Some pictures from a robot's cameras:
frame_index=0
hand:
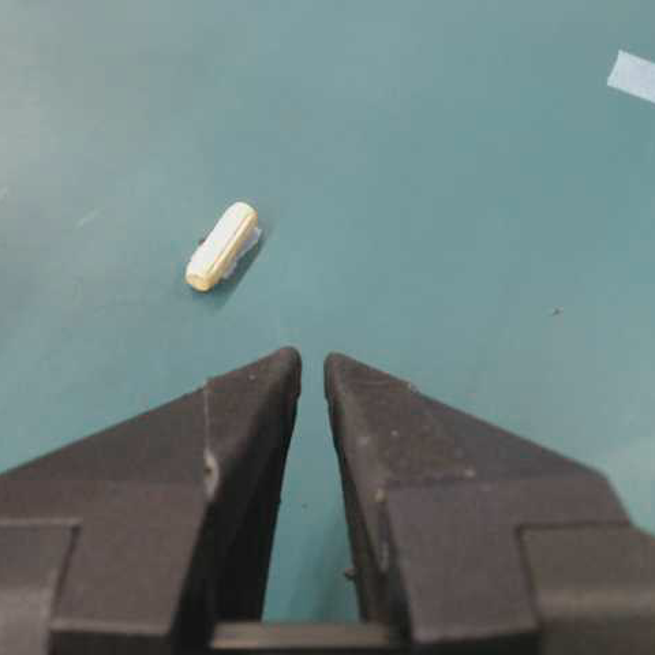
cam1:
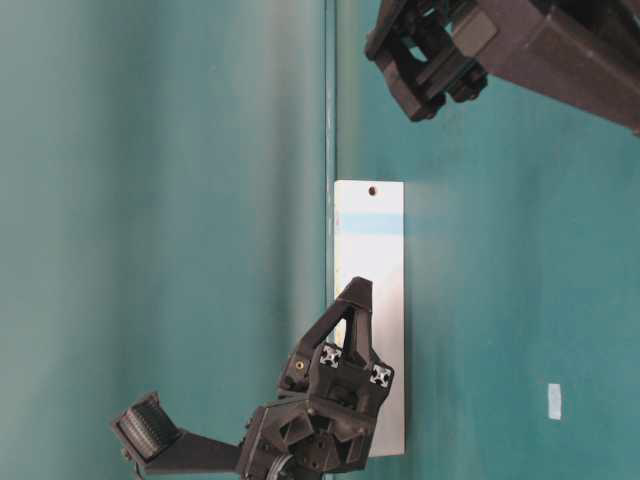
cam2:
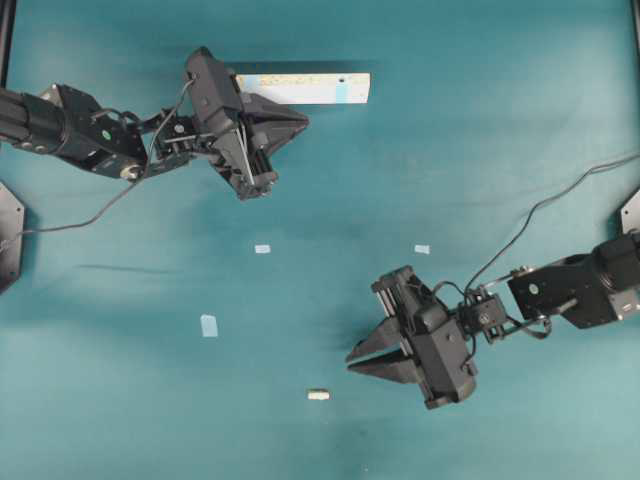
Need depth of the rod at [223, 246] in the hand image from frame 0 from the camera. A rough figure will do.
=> Roughly 200mm from the viewpoint.
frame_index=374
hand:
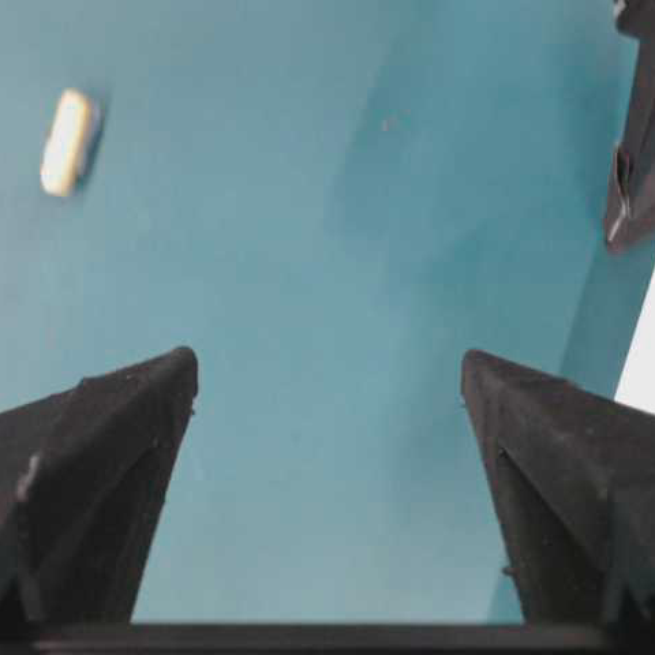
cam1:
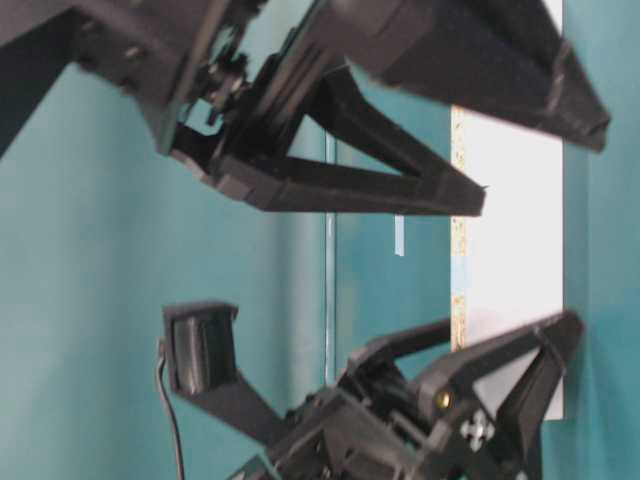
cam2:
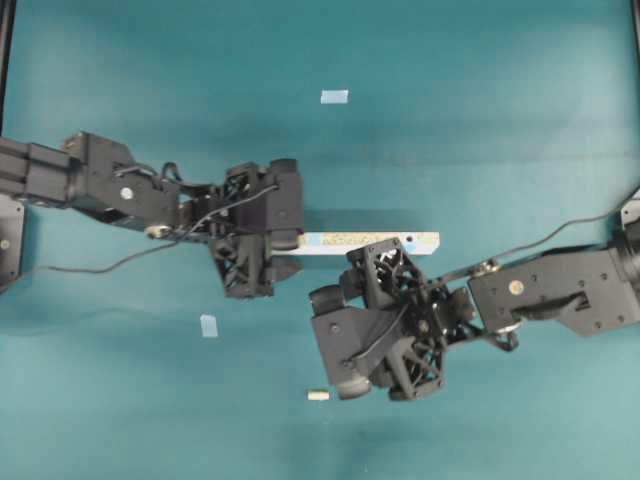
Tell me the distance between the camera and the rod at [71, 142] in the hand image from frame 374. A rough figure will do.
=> Depth: 217mm.
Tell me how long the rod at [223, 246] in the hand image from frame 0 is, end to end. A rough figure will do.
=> I make the rod at [223, 246] in the hand image from frame 0 about 24mm.
